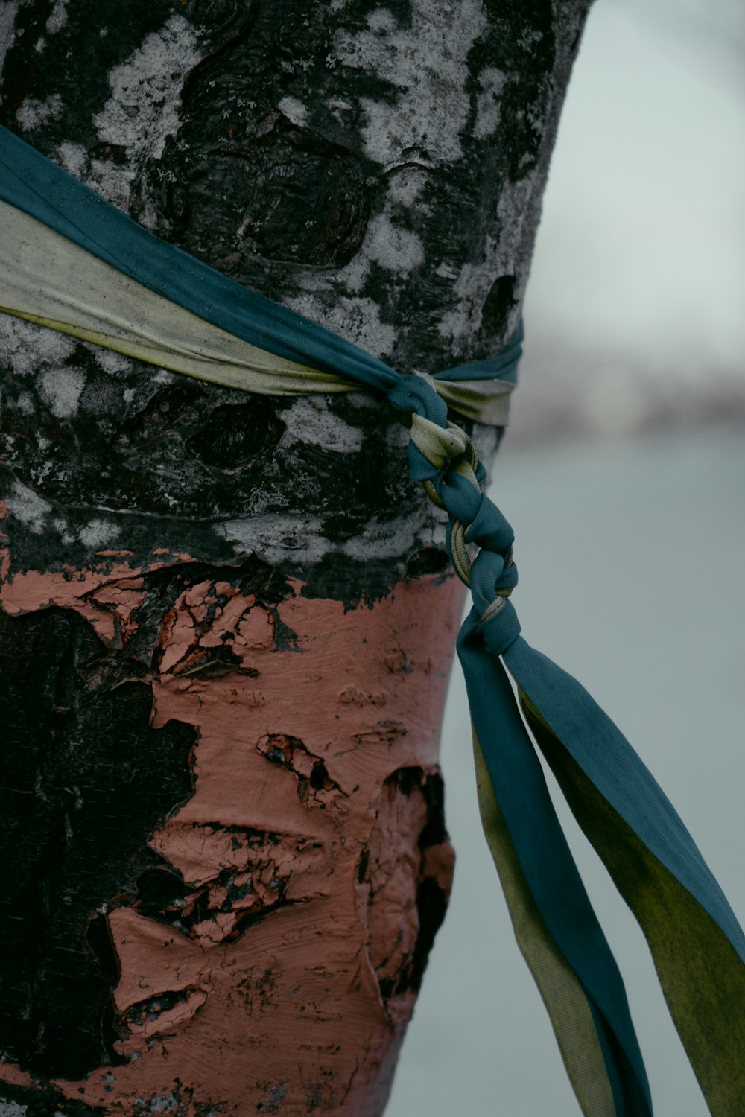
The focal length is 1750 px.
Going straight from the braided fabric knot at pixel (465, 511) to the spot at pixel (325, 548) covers 66 millimetres.
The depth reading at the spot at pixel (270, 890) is 796 millimetres.
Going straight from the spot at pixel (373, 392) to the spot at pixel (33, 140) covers 185 millimetres.
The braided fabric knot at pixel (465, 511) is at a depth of 790 millimetres.
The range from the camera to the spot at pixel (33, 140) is 759 millimetres.
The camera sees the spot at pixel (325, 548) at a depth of 795 millimetres.
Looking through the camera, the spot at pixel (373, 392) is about 789 millimetres away.
